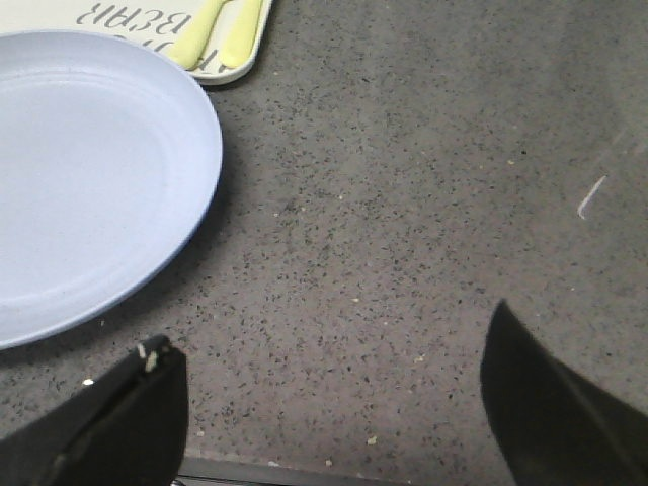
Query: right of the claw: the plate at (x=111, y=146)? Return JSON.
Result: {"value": false}
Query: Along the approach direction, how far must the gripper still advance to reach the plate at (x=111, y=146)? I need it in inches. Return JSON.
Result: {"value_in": 8.7}
